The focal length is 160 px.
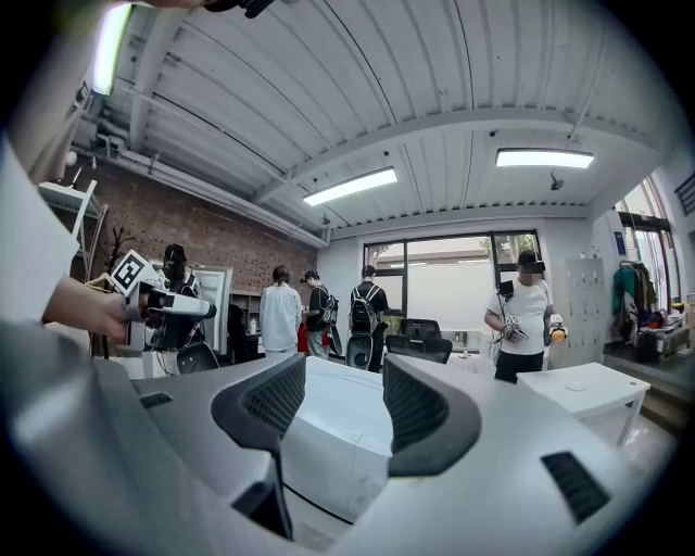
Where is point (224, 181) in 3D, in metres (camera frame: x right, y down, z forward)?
(-1.917, -1.463, 2.027)

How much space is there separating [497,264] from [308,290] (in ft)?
13.211

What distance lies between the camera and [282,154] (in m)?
1.674

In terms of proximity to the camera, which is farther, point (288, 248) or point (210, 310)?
point (288, 248)

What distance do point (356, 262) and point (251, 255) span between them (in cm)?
217.8

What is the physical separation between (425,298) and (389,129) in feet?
9.237

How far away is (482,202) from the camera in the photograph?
7.225 feet

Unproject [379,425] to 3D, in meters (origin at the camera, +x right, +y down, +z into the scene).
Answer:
(0.062, 0.282, 0.243)

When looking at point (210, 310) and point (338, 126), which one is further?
point (338, 126)

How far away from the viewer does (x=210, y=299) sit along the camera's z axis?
4.421ft

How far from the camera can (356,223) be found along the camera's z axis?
3.533 m

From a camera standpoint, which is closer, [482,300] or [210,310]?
[210,310]

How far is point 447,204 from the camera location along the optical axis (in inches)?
97.20

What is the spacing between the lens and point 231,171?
5.992ft

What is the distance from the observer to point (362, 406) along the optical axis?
0.306 meters

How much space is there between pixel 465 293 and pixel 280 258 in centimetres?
365.2

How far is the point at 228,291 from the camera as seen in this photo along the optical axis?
1398mm

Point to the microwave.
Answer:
[332, 441]
